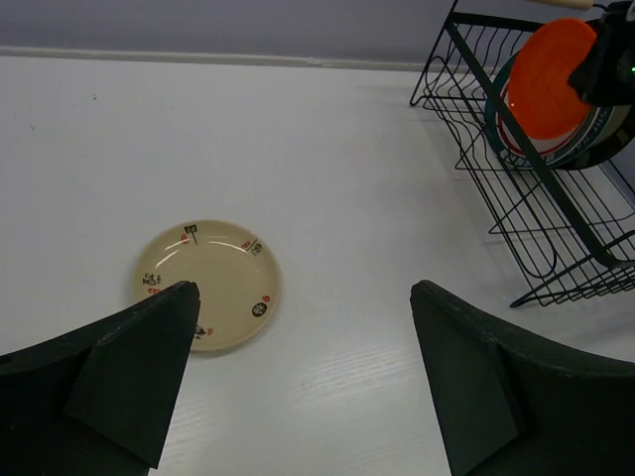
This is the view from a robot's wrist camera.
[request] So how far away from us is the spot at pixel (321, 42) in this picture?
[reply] 68.4 centimetres.
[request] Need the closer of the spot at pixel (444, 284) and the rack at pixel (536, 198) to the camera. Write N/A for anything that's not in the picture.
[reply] The spot at pixel (444, 284).
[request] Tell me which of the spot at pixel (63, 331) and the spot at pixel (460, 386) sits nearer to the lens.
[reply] The spot at pixel (460, 386).
